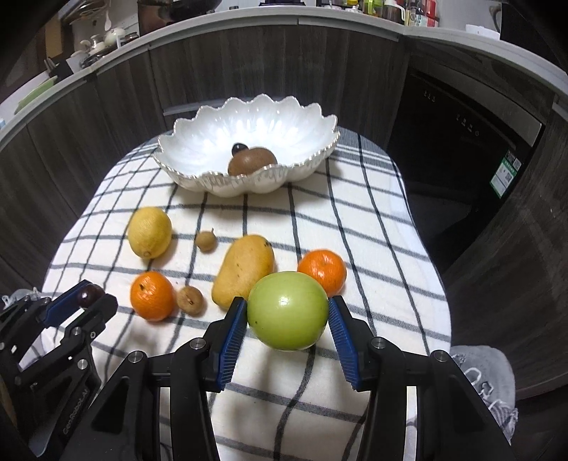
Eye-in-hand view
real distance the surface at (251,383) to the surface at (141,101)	110.9 cm
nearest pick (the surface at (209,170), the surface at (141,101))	the surface at (209,170)
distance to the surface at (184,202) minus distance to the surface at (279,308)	18.9 cm
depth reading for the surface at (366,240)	24.8 cm
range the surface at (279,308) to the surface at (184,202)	25.3 cm
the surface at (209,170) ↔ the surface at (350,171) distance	22.7 cm
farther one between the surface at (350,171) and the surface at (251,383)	the surface at (350,171)
